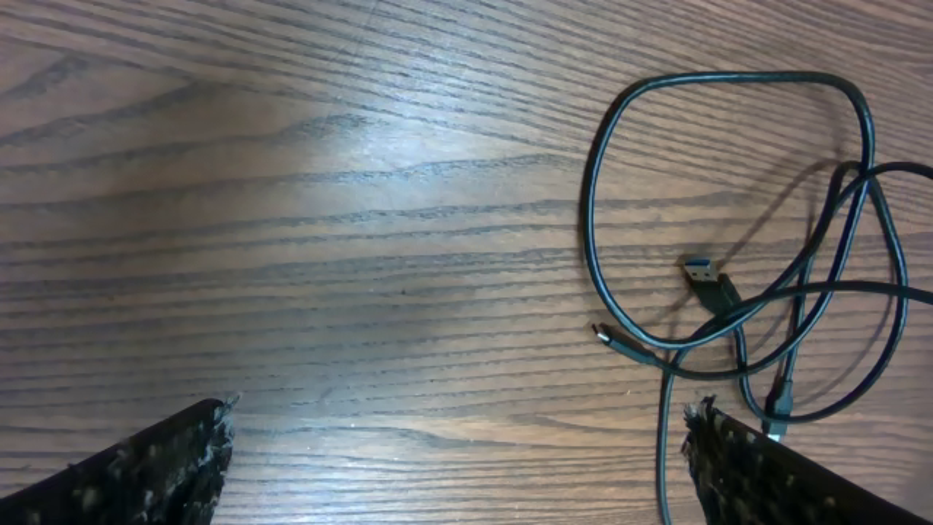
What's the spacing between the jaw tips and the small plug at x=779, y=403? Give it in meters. 0.25 meters.
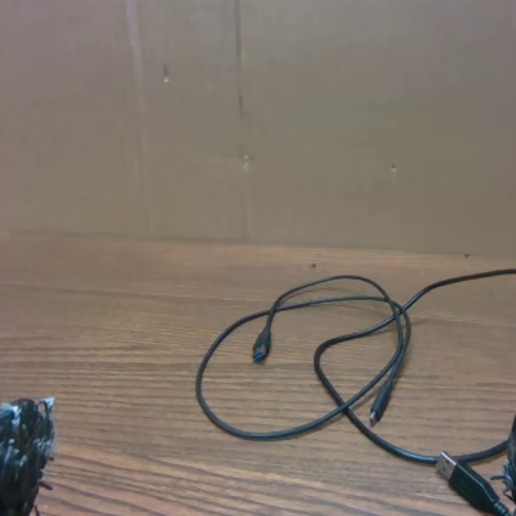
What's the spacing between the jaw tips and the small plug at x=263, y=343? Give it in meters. 0.34 meters.
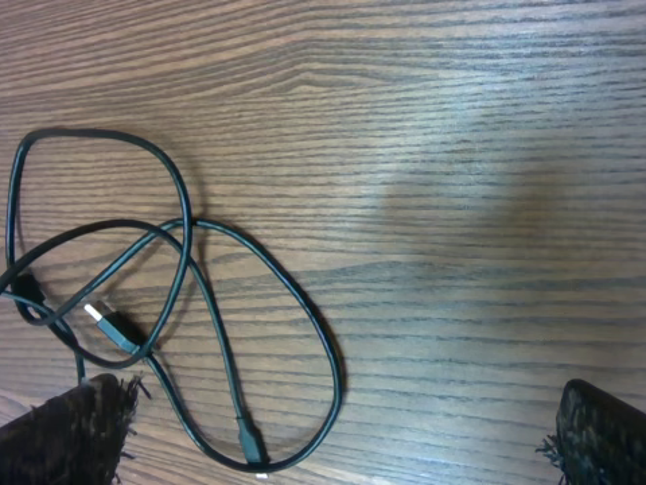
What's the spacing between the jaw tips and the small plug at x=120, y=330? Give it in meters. 0.22 meters.
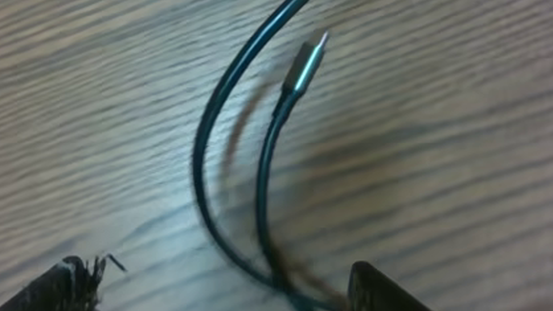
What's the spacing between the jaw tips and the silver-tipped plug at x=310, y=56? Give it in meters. 0.12 meters.
